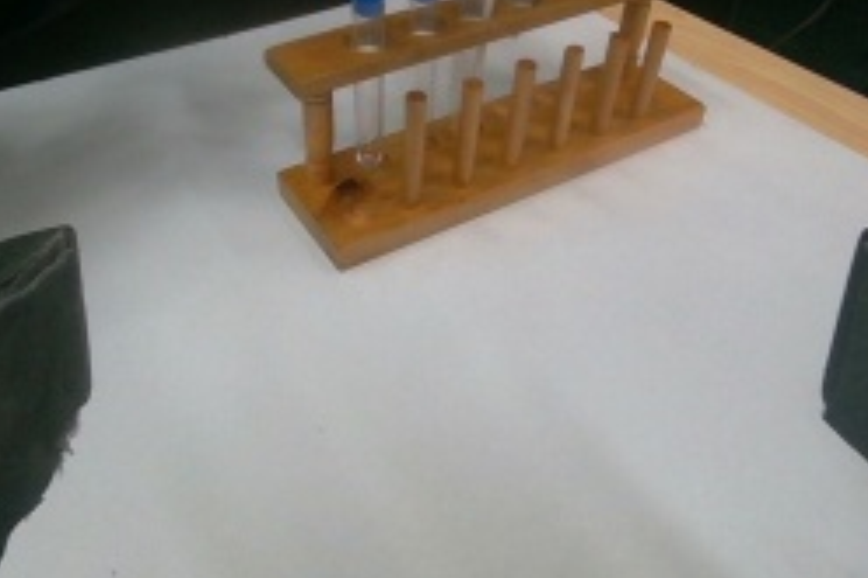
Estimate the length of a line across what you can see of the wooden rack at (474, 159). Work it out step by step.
Actual size ≈ 19.4 cm
Opposite edges: (305, 157), (660, 63)
Size in the image = √((660 - 305)² + (157 - 63)²) = 367 px
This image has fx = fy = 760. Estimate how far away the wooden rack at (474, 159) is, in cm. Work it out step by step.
Depth = focal length · actual size / size in the image = 760 · 19.4 / 367 = 40.2 cm
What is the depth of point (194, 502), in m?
0.265
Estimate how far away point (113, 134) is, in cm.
44.3
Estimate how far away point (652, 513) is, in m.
0.260
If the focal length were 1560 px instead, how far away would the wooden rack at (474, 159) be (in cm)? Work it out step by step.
Depth = focal length · actual size / size in the image = 1560 · 19.4 / 367 = 82.5 cm
